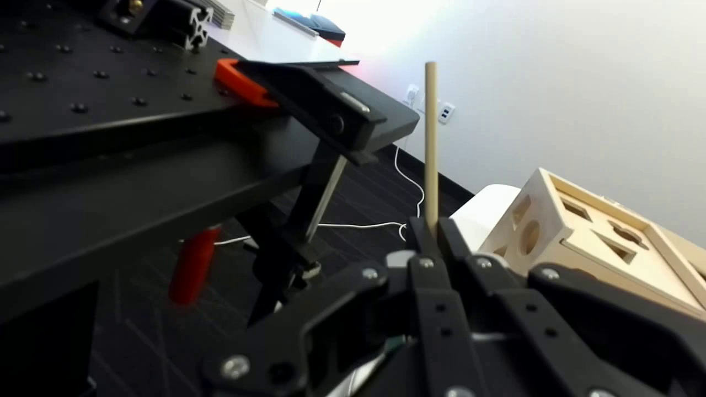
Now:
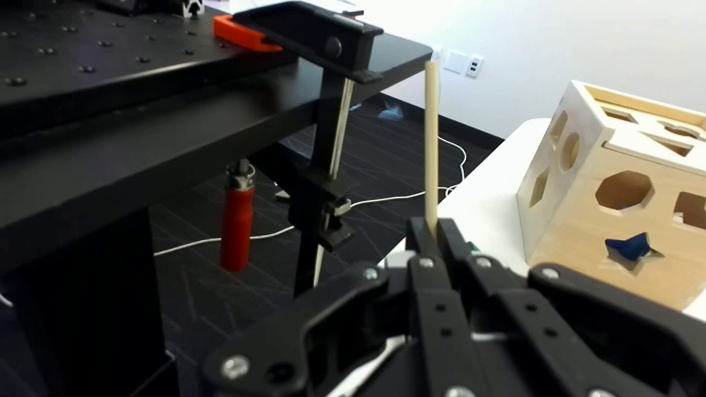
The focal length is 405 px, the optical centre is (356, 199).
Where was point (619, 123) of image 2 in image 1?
[576, 219]
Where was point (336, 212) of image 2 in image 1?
[304, 275]
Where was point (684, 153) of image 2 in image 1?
[627, 257]
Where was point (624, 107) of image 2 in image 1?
[581, 201]
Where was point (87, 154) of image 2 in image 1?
[64, 210]
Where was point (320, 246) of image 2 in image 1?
[279, 302]
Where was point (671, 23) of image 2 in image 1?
[623, 113]
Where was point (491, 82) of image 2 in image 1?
[459, 131]
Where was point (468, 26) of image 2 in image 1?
[447, 75]
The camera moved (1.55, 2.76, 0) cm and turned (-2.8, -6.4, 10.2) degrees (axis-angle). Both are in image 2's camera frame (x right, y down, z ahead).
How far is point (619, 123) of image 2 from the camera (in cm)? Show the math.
In image 1: (576, 219)
Lens distortion: small
Corrected for the turn = (576, 219) rotated by (2.8, 6.4, -10.2) degrees = (637, 154)
Disparity in y = 154 − 123 = 31 px
Pixels from centre = 154 − 199 = -45 px
Depth = (focal length × move down − pixels from centre × move ahead) ÷ disparity = (405 × 2.76 − (-45) × 0) ÷ 31 = (1117.8 − 0) ÷ 31 = 1117.8 ÷ 31 = 36.1 cm
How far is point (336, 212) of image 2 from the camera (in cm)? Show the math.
In image 1: (304, 275)
Lens distortion: small
Corrected for the turn = (304, 275) rotated by (2.8, 6.4, -10.2) degrees = (362, 258)
Disparity in y = 258 − 212 = 46 px
Pixels from centre = 258 − 199 = 59 px
Depth = (focal length × move down − pixels from centre × move ahead) ÷ disparity = (405 × 2.76 − 59 × 0) ÷ 46 = (1117.8 − 0) ÷ 46 = 1117.8 ÷ 46 = 24.3 cm
